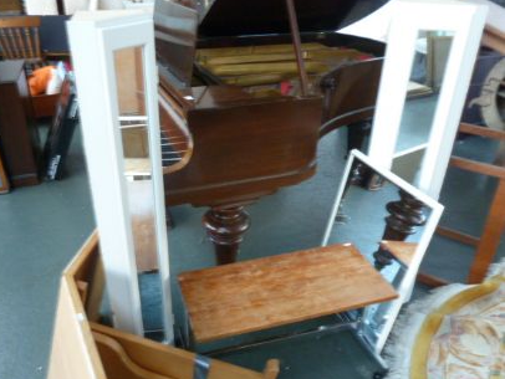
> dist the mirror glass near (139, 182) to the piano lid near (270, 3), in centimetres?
177.4 centimetres
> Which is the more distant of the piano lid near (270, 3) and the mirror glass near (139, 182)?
the piano lid
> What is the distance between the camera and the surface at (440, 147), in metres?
2.687 metres
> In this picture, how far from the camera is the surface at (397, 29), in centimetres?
257.8 centimetres
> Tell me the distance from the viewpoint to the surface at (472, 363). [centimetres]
285.3 centimetres
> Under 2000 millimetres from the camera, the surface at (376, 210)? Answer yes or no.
no
